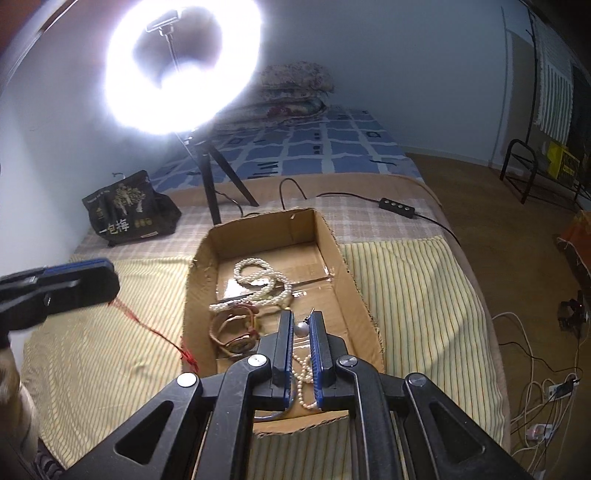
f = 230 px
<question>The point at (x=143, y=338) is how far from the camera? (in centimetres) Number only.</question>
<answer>25.9</answer>
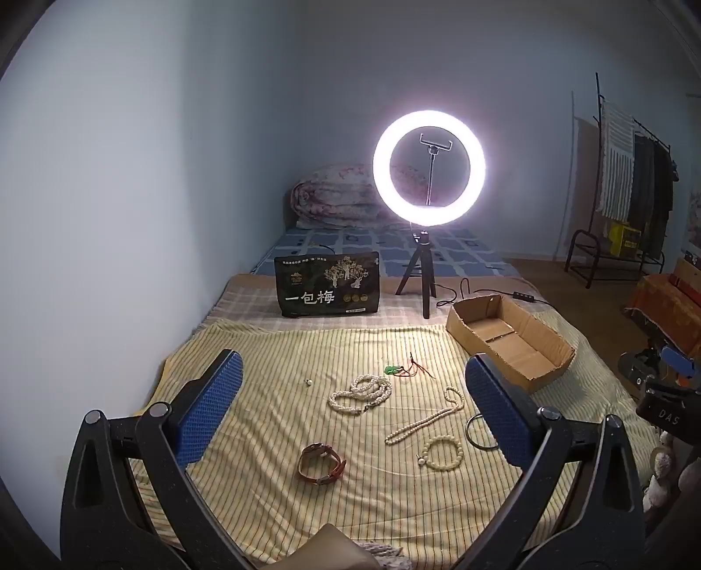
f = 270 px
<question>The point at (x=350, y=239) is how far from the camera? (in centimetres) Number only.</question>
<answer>123.1</answer>
